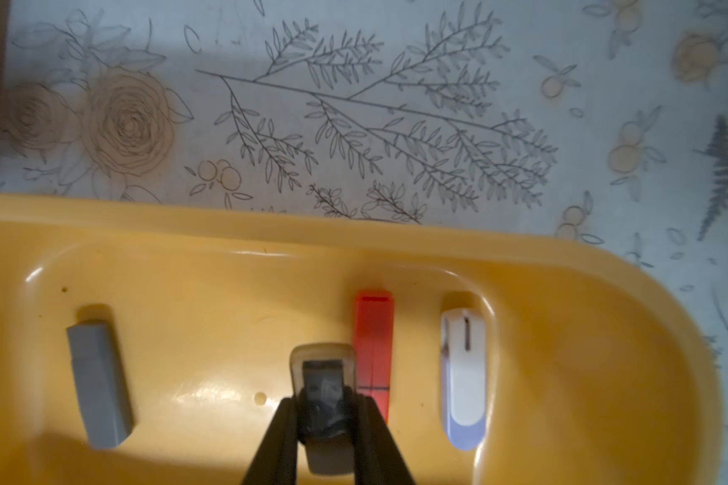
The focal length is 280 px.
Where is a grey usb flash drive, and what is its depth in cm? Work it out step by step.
Position in the image: (100, 384)
Edge pixels: (84, 307), (114, 447)
Apparent size = sqrt((114 - 84)^2 + (447 - 307)^2) = 143 px
True size: about 6.2 cm
Depth = focal length * true size / apparent size = 280 * 6.2 / 143 = 12.1 cm
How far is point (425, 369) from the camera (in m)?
0.131
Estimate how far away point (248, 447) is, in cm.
13.7
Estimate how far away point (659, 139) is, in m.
0.121
